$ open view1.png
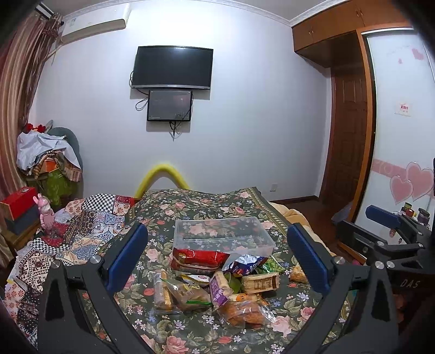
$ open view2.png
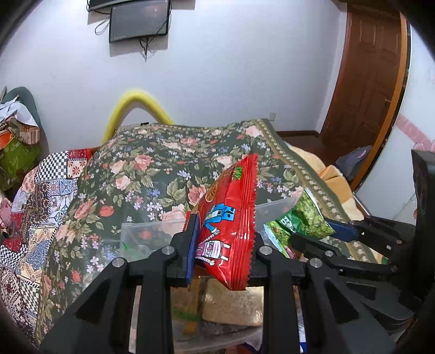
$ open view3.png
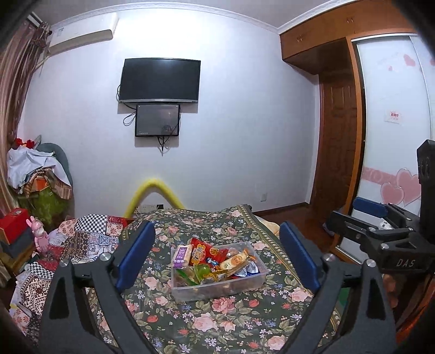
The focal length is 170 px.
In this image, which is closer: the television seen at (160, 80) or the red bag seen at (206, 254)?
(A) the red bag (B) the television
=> A
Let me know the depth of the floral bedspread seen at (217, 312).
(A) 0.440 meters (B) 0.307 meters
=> B
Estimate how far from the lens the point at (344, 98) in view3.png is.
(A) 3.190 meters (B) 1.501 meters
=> B
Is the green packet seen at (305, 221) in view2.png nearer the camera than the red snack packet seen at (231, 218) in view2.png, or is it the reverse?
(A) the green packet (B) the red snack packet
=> B
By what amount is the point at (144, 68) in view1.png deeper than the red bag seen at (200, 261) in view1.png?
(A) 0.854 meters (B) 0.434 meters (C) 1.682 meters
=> A
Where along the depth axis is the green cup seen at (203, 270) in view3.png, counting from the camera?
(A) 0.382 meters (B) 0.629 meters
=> A
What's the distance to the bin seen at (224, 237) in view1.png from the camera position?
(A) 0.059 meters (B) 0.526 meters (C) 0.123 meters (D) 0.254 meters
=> B
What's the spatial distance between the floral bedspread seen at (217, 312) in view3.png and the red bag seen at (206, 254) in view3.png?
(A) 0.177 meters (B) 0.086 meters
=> A
